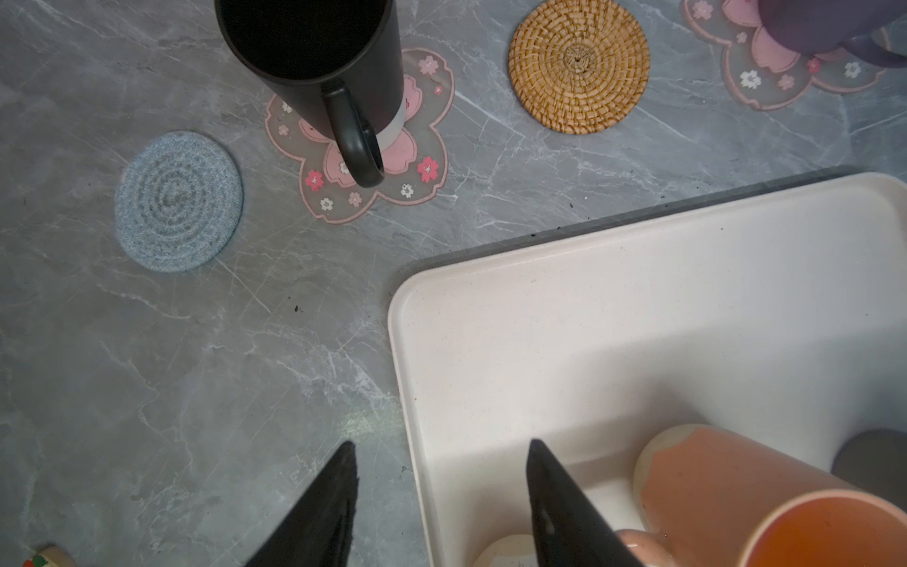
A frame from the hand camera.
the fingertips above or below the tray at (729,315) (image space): below
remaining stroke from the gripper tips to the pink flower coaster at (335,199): 7.5 inches
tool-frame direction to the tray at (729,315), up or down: down
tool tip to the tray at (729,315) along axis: 5.1 inches
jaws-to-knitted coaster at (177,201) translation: left by 8.2 inches / up by 1.0 inches / forward by 7.6 inches
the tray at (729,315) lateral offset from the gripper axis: right by 8.3 inches
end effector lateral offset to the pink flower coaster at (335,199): left by 3.2 inches
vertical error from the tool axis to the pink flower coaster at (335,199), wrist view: up by 1.0 inches
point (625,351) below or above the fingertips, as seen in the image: above
